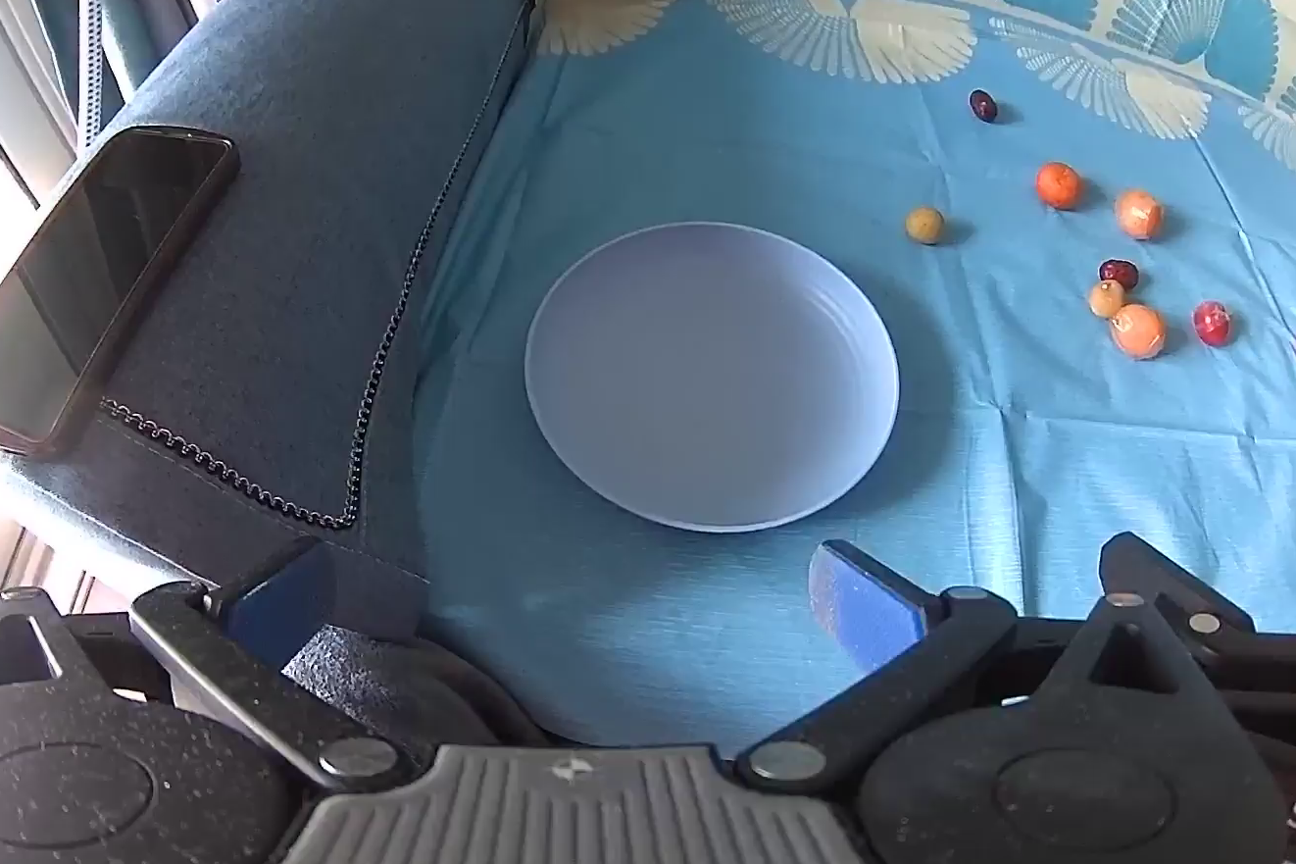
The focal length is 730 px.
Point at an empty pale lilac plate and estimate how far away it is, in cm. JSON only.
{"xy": [713, 377], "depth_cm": 39.0}
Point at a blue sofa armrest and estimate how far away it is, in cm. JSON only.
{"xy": [325, 127], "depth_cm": 34.0}
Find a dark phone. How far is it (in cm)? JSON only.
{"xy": [90, 288], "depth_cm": 24.1}
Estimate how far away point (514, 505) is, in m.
0.35
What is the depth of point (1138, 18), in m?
0.54
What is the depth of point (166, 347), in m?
0.25
